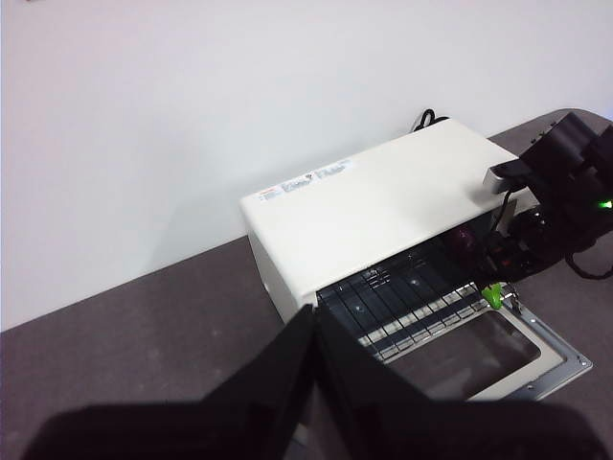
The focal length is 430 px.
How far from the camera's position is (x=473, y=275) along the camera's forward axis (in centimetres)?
58.0

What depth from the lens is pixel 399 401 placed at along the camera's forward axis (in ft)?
0.251

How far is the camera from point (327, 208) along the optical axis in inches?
22.21

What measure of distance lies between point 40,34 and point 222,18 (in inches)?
9.35

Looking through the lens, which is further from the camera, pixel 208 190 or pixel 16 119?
pixel 208 190

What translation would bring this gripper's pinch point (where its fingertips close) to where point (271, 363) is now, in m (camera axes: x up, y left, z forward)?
(0.002, 0.010, -0.031)

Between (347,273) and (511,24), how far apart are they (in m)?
0.696

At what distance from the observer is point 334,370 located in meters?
0.089

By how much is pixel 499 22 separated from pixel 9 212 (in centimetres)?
92.1

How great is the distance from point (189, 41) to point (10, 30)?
0.221m

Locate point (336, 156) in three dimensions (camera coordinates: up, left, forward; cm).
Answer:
(14.8, -4.6, 86.4)

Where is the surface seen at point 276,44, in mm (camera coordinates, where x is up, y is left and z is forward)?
(294, 59, 689)

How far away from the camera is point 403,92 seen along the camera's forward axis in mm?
846

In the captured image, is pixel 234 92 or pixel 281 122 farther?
pixel 281 122

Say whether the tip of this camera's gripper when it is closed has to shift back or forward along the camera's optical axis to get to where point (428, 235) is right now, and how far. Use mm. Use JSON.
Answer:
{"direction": "forward", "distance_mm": 374}

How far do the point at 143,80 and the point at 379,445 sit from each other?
2.239 feet

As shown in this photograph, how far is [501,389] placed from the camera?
51.6 centimetres

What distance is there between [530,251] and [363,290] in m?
0.256

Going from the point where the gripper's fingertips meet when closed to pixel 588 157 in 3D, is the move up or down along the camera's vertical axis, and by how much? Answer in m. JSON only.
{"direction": "up", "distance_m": 0.096}

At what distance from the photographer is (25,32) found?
0.546 meters

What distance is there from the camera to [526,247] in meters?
0.497

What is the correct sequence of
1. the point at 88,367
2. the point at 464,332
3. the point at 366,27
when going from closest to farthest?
1. the point at 464,332
2. the point at 88,367
3. the point at 366,27

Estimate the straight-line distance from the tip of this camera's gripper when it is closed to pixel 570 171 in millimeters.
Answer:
387

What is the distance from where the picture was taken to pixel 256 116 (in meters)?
0.742

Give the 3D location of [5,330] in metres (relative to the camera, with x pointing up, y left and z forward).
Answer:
(-0.174, 0.540, 0.763)

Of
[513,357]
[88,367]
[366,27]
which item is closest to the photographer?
[513,357]

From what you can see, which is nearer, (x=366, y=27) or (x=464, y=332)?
(x=464, y=332)
